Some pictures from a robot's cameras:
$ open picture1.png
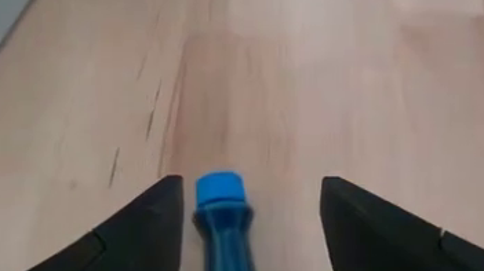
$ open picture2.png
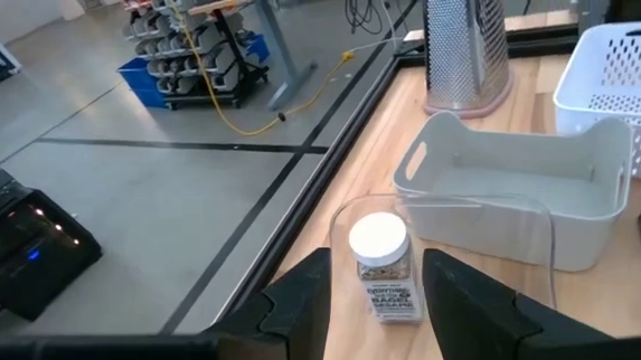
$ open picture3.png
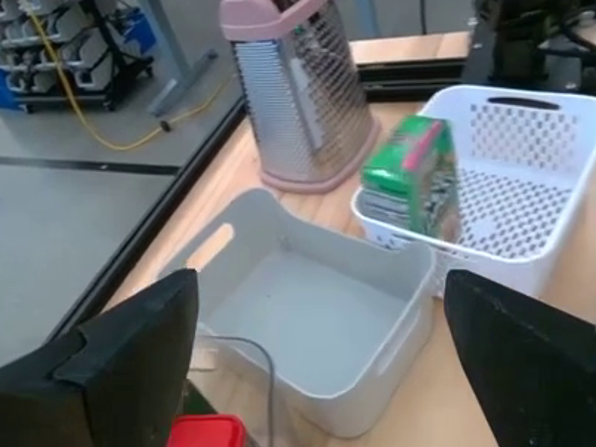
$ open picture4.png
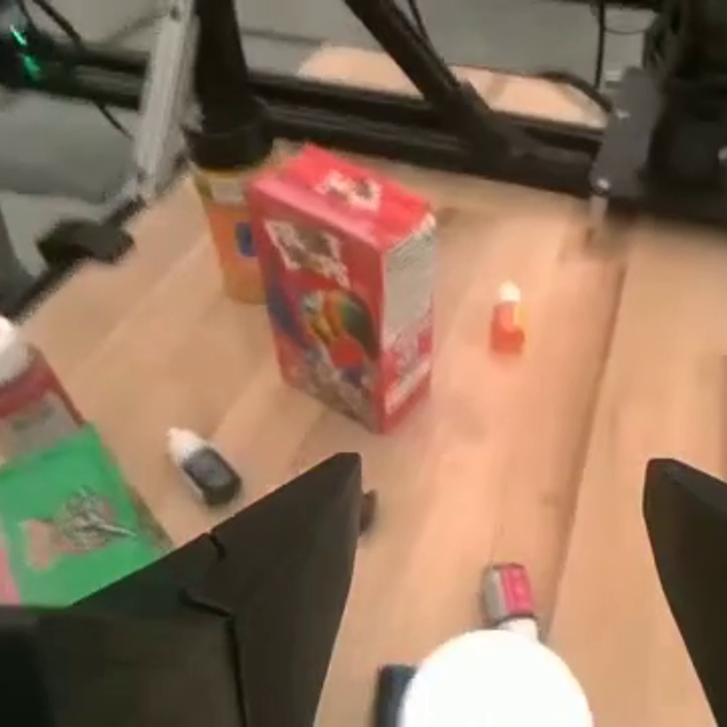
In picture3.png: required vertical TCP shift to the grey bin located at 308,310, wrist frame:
171 mm down.
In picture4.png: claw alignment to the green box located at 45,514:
114 mm left, then 37 mm down.
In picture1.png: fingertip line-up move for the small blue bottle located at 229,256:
6 mm left, then 25 mm down.
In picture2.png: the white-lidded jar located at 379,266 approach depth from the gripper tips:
148 mm.
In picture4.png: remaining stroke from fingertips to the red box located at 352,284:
174 mm.
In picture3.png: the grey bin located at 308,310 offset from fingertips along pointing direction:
273 mm.
